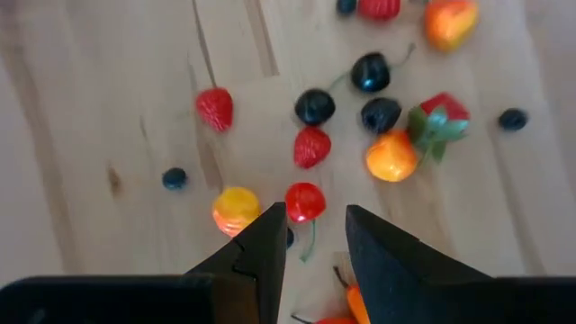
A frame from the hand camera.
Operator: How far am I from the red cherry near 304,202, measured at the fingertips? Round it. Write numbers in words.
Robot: Three inches
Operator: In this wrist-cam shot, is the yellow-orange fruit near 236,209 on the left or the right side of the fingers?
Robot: Left
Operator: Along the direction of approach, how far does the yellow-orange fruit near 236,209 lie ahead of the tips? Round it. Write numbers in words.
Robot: Two inches
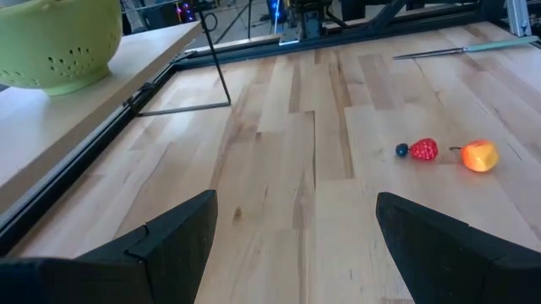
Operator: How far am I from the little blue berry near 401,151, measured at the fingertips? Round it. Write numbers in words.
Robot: Nine inches
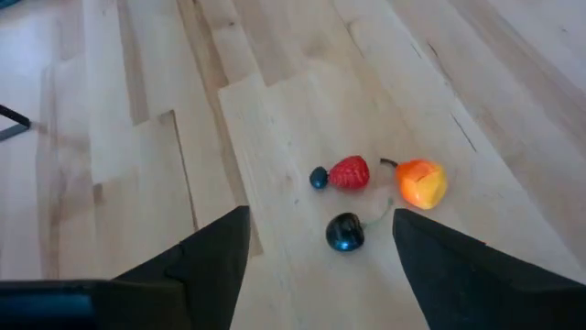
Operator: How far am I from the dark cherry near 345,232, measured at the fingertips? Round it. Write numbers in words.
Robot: Three inches
